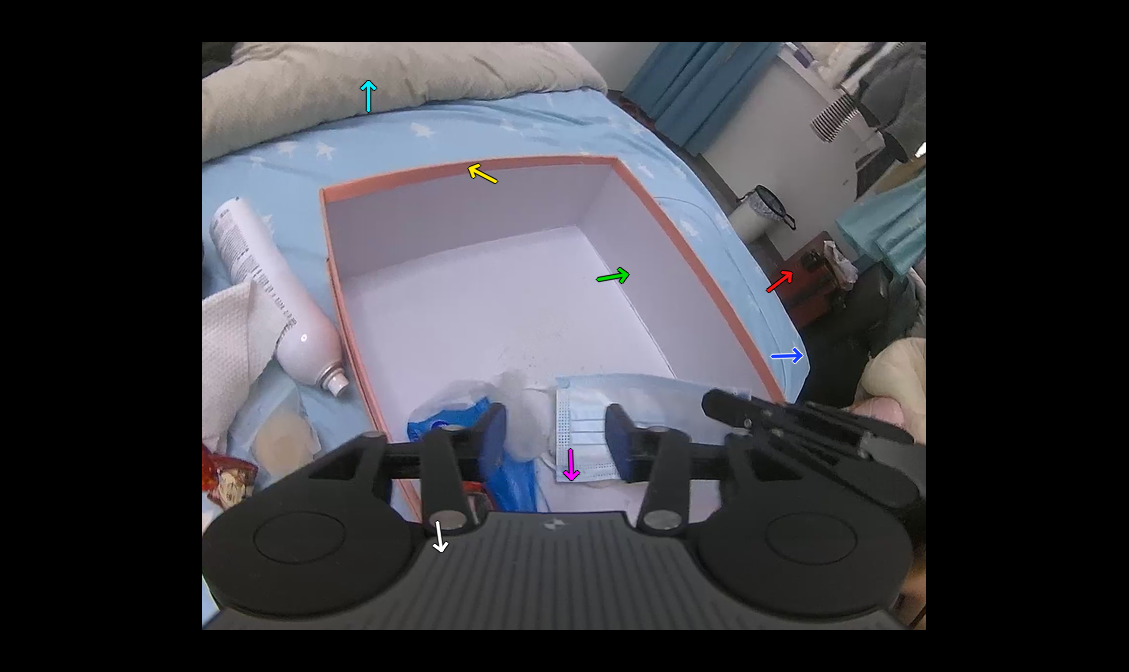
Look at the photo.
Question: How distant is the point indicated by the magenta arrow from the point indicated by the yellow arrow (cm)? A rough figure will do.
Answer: 28 cm.

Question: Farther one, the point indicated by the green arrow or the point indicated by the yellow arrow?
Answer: The point indicated by the green arrow.

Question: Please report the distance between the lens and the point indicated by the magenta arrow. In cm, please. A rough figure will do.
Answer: 29 cm.

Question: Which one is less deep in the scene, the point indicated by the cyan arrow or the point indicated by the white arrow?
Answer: The point indicated by the white arrow.

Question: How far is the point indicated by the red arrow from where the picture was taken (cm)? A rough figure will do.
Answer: 137 cm.

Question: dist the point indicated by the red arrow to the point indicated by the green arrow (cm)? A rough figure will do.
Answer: 135 cm.

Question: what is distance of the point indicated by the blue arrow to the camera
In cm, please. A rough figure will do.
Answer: 58 cm.

